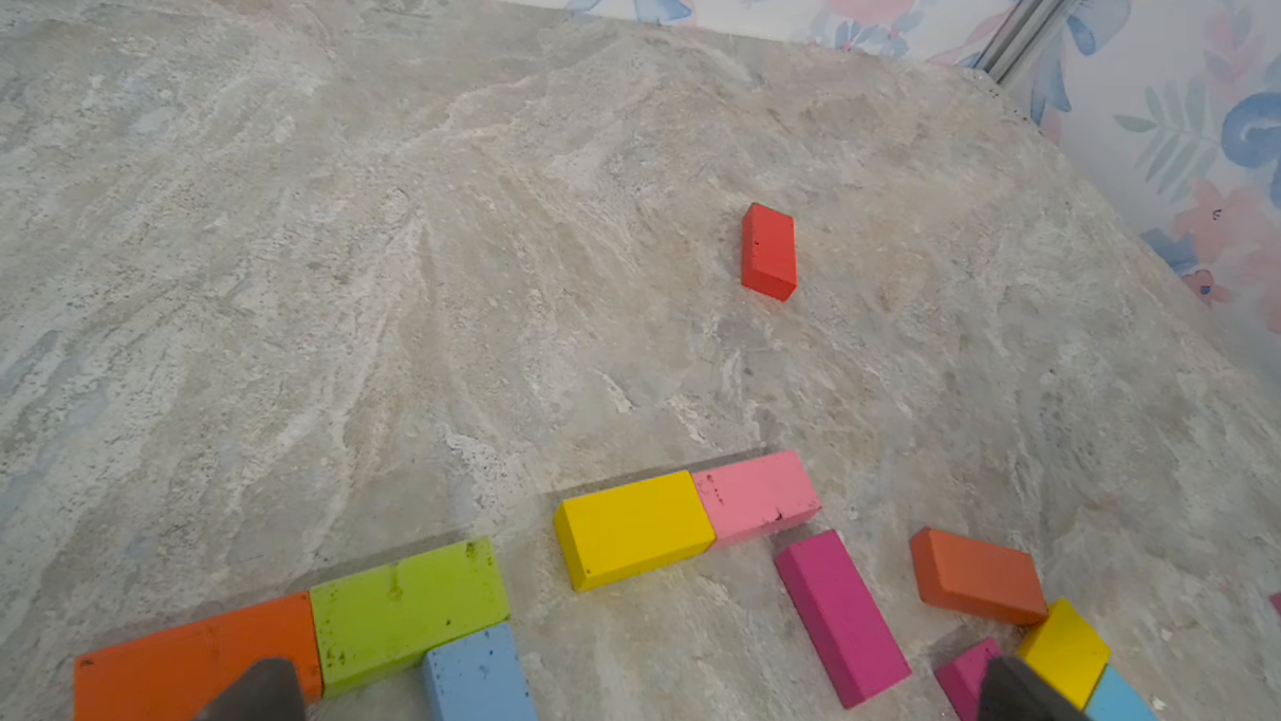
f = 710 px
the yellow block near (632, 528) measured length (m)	0.059
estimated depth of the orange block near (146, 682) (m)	0.195
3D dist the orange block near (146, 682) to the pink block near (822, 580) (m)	0.230
